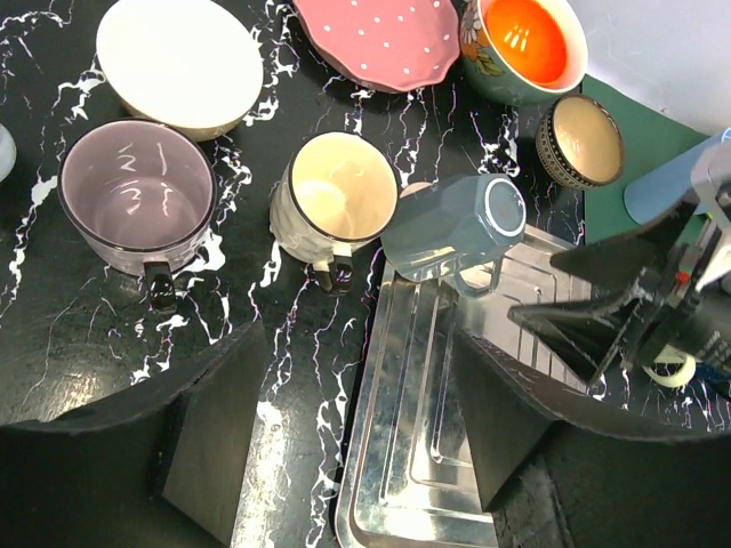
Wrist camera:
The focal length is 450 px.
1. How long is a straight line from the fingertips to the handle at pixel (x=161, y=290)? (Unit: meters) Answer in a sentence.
The handle at pixel (x=161, y=290) is located 0.180 m from the end effector's fingertips.
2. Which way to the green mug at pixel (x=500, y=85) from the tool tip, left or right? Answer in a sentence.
Horizontally, the green mug at pixel (x=500, y=85) is offset from the gripper to the right.
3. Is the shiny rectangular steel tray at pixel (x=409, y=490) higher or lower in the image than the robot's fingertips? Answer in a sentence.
In the image, the shiny rectangular steel tray at pixel (x=409, y=490) appears lower than the robot's fingertips.
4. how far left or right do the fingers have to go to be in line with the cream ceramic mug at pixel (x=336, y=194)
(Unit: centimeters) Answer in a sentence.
The lateral shift required before the jaws line up with the cream ceramic mug at pixel (x=336, y=194) is 2.8 cm to the left.
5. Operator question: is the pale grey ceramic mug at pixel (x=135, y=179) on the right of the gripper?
No
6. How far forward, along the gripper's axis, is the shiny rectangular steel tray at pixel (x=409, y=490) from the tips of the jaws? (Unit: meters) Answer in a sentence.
The fingertips would draw even with the shiny rectangular steel tray at pixel (x=409, y=490) after a forward move of 0.028 m.
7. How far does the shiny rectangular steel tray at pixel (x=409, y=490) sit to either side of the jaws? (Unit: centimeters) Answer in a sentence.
Measured sideways from the fingers, the position of the shiny rectangular steel tray at pixel (x=409, y=490) is 3.9 cm to the right.
